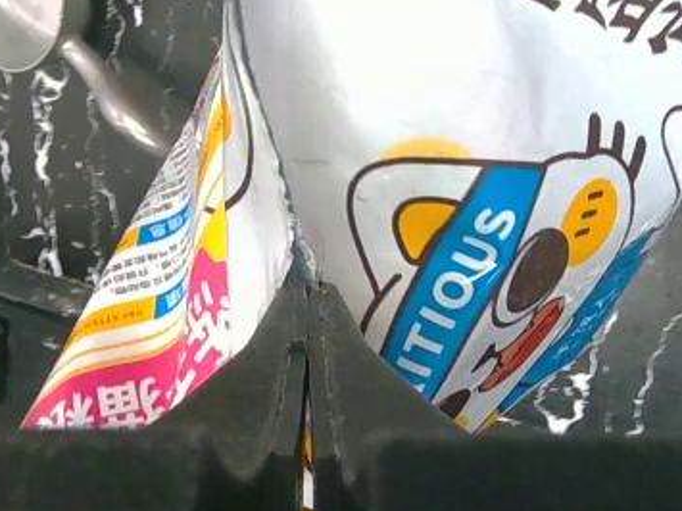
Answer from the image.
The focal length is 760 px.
- what is distance of point (x=106, y=260) to the camera
- 48.7cm
- How much distance separates the camera from point (x=394, y=139)?
- 14.3cm
- How far is point (x=41, y=375) from where the picture was taken?
- 54.3cm
- If I'm looking through this camera, how far away is point (x=504, y=64)?
- 14.7cm
